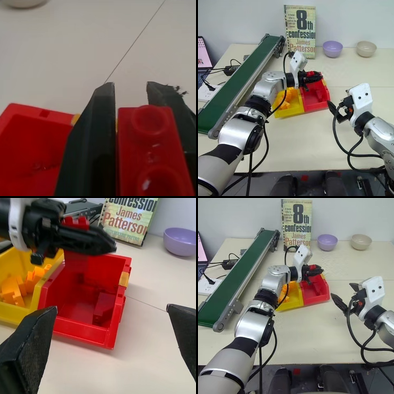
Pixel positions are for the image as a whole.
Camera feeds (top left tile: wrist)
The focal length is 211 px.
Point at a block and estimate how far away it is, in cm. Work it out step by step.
Position in the image: (155, 156)
Endpoints: (117, 151), (182, 150)
Size in the image = √((182 − 117)² + (151 − 150)²) = 65 px
Physical size ≈ 1.8 cm
Depth = focal length × physical size / size in the image = 211 × 1.8 / 65 = 5.8 cm
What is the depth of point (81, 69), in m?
0.339
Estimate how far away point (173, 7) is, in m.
0.548
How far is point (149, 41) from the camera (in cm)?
41.1
